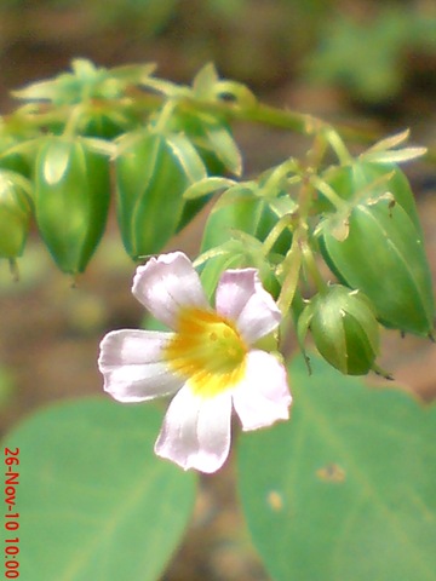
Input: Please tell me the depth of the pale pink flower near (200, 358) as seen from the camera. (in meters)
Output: About 0.084 m.
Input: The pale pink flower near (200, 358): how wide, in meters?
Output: 0.012 m wide.
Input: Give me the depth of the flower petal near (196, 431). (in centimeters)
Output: I'd estimate 8.0 cm.
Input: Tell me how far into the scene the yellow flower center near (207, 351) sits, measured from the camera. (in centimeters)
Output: It's roughly 8.4 cm from the lens.
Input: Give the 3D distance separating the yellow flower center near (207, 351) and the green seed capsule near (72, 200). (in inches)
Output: It comes to 0.6 in.
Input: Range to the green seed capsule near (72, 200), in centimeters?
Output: I'd say 9.3 cm.
